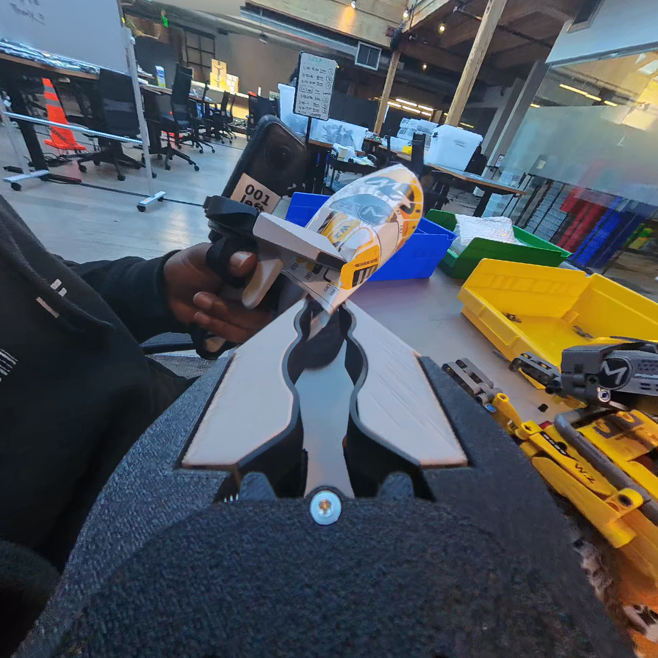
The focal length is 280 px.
The spot at column 644, row 244: more than 2.2 m from the lens or not? Return a boolean.

true

Quick one: depth of the spot at column 38, row 535 in meters? Answer in a sentence.

The depth is 0.12 m.

Judging from the image, how far is the spot at column 327, row 181 from the spot at column 631, row 35 in meters? Answer in a sentence.

It's about 4.55 m.

camera to the spot at column 521, row 13 distance pls
Report lengths in meters. Tell me briefly.

About 4.33 m.

Tell me how far into the scene the spot at column 613, row 566 sits, measured from the camera. Report lengths in meters. Answer in a sentence.

Its depth is about 0.15 m.

